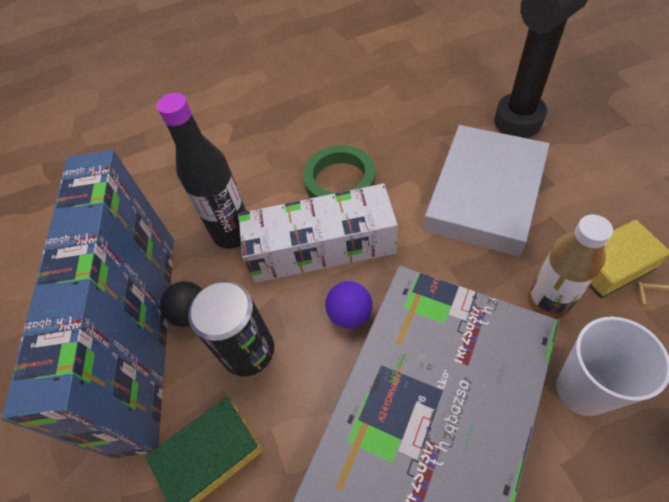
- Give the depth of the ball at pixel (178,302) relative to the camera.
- Maybe 57.0 centimeters.
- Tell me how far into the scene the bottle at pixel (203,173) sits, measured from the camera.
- 54.7 centimeters, roughly.
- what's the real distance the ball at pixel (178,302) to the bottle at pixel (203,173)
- That's roughly 15.5 centimeters.
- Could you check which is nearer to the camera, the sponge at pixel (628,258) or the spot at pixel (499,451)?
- Looks like the spot at pixel (499,451).
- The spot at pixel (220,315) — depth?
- Maybe 47.9 centimeters.
